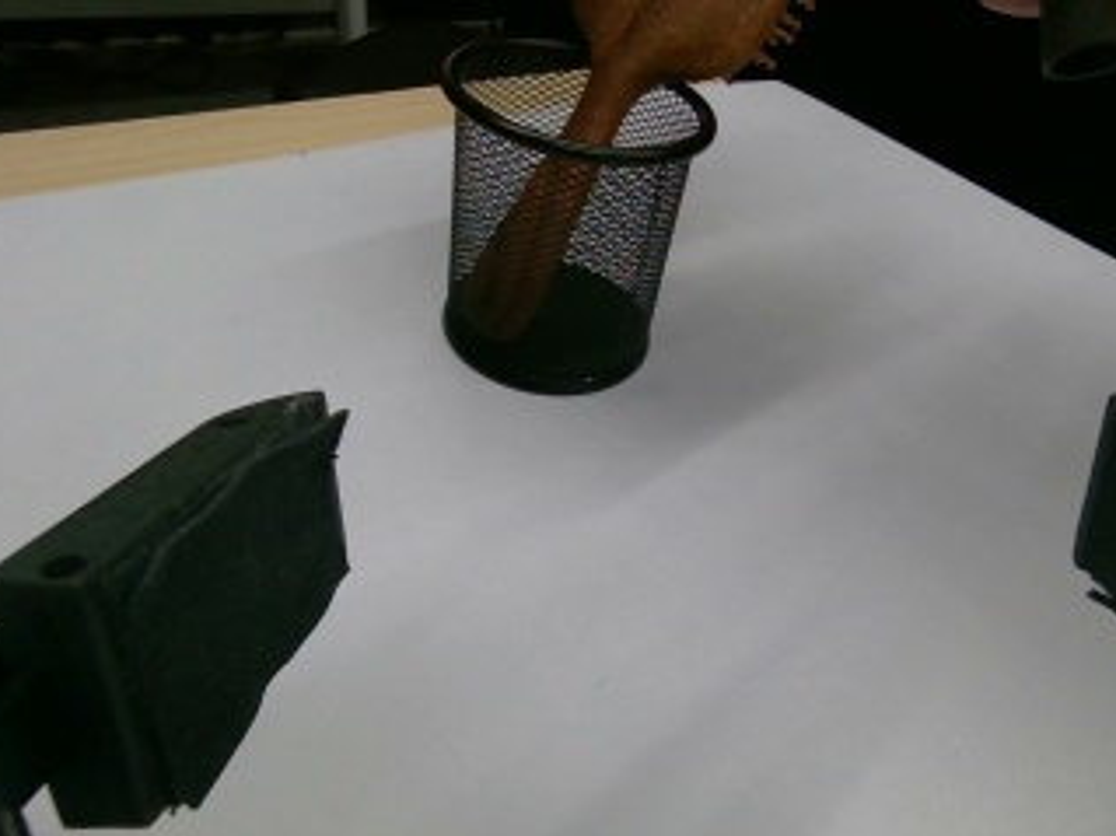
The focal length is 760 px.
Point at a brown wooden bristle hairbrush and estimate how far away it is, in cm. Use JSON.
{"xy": [662, 43], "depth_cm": 24.7}
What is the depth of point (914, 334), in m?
0.374
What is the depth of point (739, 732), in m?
0.204
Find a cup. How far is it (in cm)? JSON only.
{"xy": [564, 204], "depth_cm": 23.5}
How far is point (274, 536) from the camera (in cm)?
7.3
